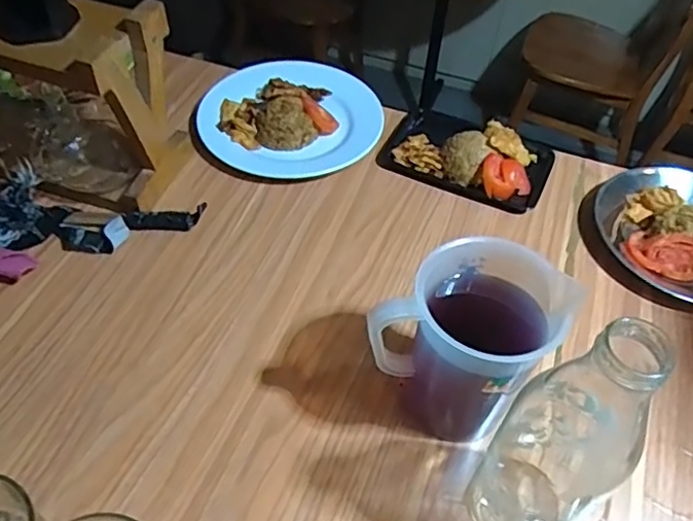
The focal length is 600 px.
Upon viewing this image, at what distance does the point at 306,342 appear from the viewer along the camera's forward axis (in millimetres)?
621

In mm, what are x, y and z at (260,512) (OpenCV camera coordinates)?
(-73, 215, 509)

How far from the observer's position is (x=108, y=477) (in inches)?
20.68

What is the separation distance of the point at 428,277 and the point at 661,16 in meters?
2.108

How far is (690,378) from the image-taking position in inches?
24.06

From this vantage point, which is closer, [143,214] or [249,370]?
[249,370]

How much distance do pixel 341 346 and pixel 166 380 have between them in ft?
0.585

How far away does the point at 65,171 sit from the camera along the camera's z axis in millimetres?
746

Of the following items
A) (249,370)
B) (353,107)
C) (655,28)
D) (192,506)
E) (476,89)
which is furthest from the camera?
(476,89)

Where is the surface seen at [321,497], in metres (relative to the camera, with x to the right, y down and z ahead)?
(-0.022, 0.207, 0.521)

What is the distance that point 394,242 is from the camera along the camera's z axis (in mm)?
717

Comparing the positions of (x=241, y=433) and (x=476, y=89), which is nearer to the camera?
(x=241, y=433)

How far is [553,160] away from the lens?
2.638 feet

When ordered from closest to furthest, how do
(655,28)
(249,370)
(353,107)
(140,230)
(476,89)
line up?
(249,370) → (140,230) → (353,107) → (655,28) → (476,89)

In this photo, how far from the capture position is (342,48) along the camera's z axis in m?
2.672

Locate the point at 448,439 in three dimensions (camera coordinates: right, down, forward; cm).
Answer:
(9.6, 16.7, 56.0)

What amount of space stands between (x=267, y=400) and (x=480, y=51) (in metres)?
2.258

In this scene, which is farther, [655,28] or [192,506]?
[655,28]

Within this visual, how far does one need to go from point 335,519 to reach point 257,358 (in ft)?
0.576

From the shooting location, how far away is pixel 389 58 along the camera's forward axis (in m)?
2.694

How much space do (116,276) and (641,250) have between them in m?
0.612

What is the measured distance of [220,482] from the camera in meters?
0.525

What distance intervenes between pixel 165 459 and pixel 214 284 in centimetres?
20.3
